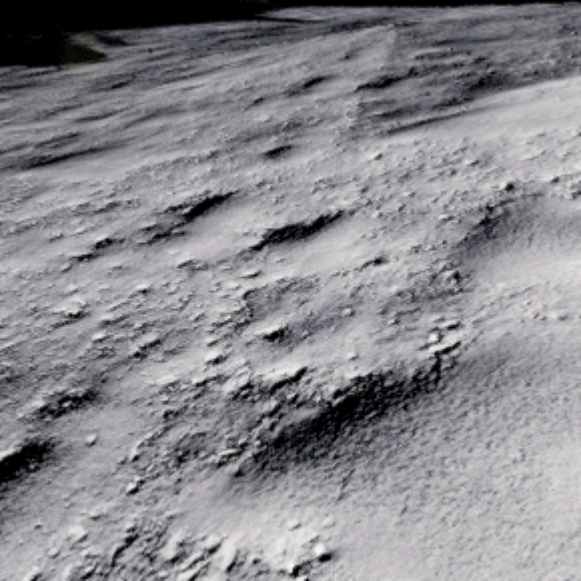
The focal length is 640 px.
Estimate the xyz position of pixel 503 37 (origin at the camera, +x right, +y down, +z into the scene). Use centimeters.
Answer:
(302, -367, 932)

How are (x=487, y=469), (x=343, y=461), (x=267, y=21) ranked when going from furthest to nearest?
(x=267, y=21) → (x=343, y=461) → (x=487, y=469)

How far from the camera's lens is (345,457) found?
2.34m

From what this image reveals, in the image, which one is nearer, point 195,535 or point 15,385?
point 195,535

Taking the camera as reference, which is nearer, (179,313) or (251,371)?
(251,371)

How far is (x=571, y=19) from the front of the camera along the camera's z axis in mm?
9961

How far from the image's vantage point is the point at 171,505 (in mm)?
2345

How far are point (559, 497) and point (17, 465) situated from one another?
1.92 m

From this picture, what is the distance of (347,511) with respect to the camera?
2152mm

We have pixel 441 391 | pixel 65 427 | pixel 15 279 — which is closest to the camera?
pixel 441 391

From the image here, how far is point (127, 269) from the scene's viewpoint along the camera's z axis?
163 inches

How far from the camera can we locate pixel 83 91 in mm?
10590

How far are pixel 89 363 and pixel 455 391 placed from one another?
1.72 m

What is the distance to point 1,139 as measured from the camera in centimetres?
830

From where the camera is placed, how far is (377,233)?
3.98 metres

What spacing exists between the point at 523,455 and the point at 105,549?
135 centimetres

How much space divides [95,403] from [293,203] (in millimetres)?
2343

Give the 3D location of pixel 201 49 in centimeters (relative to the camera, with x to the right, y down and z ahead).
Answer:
(-190, -520, 1306)

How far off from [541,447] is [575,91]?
4805mm

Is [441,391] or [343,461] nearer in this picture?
[343,461]

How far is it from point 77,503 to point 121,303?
4.87 feet

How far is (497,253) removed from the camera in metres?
3.47

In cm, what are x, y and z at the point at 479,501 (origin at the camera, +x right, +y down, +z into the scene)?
(51, 57, 208)
